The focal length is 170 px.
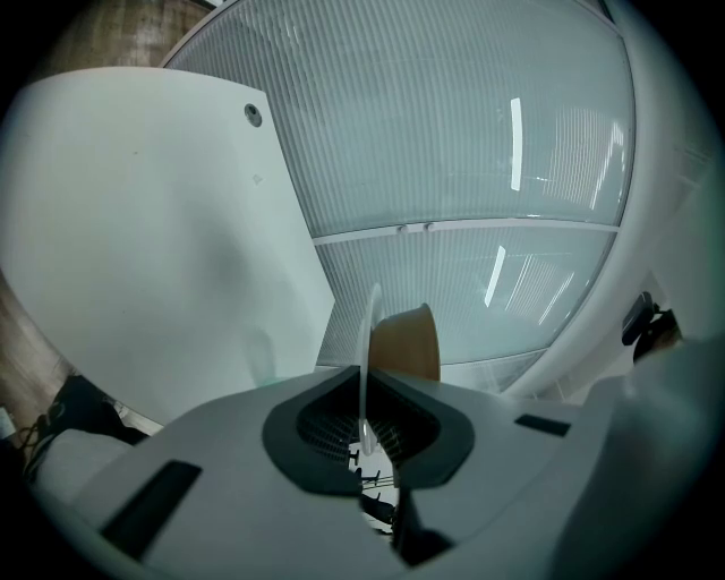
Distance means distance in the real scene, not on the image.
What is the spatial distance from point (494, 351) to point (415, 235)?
3.783ft

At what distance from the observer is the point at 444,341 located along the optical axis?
1011 mm

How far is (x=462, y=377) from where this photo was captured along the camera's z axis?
4.379 feet

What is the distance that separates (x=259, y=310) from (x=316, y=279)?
0.290 m

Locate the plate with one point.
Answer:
(370, 329)

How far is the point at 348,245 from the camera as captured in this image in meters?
0.680

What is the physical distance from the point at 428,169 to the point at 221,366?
0.732 metres

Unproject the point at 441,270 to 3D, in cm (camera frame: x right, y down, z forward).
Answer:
(33.9, -7.6, 70.2)

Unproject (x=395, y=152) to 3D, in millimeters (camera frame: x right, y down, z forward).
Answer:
(104, -427, 452)

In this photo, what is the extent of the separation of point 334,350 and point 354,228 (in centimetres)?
90.5

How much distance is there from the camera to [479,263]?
2.156 feet

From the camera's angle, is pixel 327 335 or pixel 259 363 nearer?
pixel 259 363

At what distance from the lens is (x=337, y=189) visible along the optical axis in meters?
0.548

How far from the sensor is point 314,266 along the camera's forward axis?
0.600 m

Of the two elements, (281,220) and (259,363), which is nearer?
(259,363)

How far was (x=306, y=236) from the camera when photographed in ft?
1.814

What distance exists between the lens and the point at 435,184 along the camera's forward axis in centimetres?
49.7

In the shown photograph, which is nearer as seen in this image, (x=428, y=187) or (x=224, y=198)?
(x=224, y=198)
